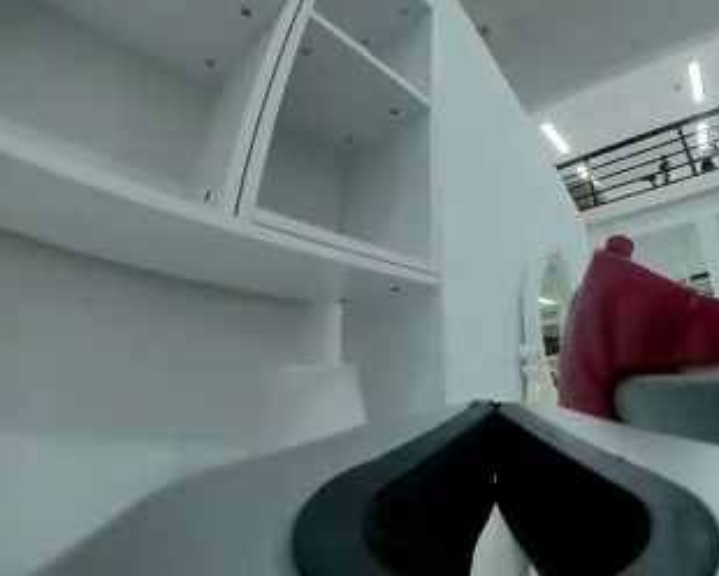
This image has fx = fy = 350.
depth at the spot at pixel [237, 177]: 30.7 cm.
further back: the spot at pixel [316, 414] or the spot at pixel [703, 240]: The spot at pixel [703, 240].
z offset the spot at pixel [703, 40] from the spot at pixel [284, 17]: 176.4 cm.
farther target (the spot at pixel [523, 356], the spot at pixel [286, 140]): The spot at pixel [523, 356].
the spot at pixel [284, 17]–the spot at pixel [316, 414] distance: 45.2 cm.
